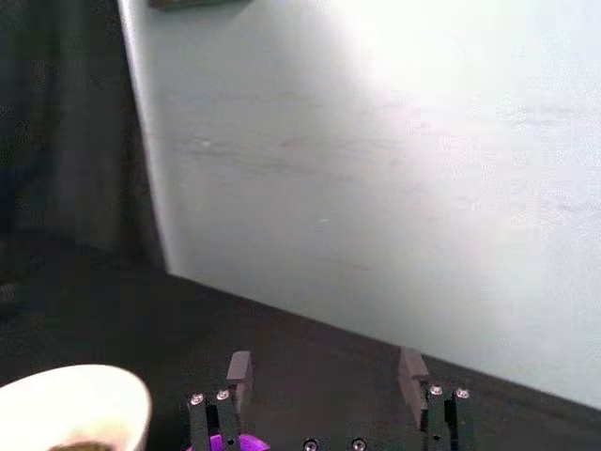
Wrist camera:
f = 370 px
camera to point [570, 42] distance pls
Roughly 20.6 inches from the viewpoint.
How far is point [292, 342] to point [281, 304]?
Looks like 18.5 inches.
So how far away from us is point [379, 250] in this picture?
Depth: 29.6 inches.
